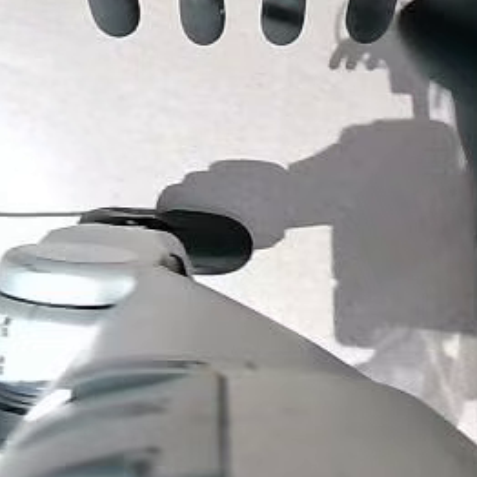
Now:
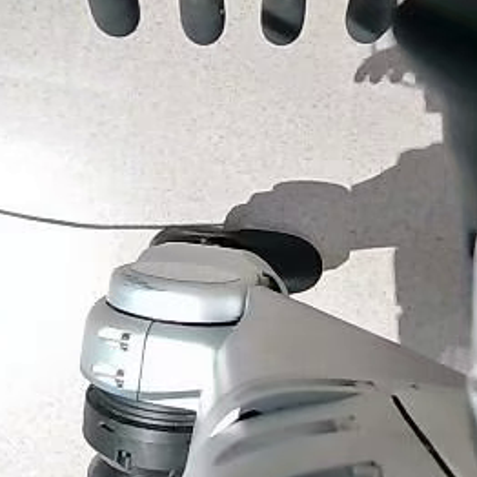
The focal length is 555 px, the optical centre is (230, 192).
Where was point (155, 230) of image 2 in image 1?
[81, 214]
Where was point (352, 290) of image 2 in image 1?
[282, 269]
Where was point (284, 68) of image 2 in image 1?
[217, 44]
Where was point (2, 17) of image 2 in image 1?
out of view
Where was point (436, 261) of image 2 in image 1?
[366, 240]
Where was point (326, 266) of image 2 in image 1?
[257, 246]
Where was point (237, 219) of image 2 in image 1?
[168, 200]
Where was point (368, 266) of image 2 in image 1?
[302, 245]
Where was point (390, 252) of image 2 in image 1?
[326, 230]
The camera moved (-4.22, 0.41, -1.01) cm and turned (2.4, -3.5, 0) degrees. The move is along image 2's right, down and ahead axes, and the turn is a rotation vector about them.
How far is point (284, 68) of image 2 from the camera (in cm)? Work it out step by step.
In image 1: (217, 44)
Lens distortion: small
Corrected for the turn = (217, 44) rotated by (-2.4, 3.5, 0) degrees = (251, 69)
Shift in x = 251 − 284 = -33 px
Pixels from centre = 251 − 230 = 21 px
Depth = (focal length × move right − pixels from centre × move ahead) ÷ shift = (555 × (-4.22) − 21 × (-1.01)) ÷ (-33) = (-2342.1 − (-21.21)) ÷ (-33) = -2320.89 ÷ (-33) = 70.3 cm
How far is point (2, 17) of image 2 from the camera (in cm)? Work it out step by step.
In image 1: out of view, so can't triangulate
Depth by eye ≈ 63.7 cm
